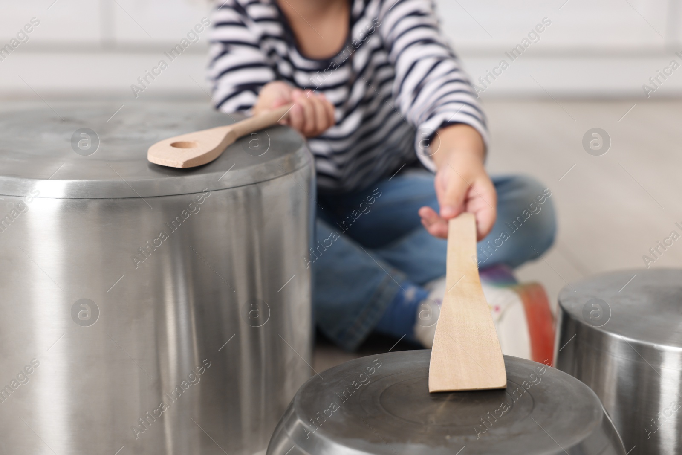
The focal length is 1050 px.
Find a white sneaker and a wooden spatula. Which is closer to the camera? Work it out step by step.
White sneaker: at (498, 310), depth ≈ 111.5 cm
Wooden spatula: at (465, 322), depth ≈ 83.1 cm
Comparison: 83.1 < 111.5
Closer: wooden spatula
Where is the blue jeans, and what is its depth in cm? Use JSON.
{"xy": [404, 247], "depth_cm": 126.3}
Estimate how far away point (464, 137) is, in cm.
107.4
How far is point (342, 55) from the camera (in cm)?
128.1
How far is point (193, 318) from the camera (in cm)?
86.3
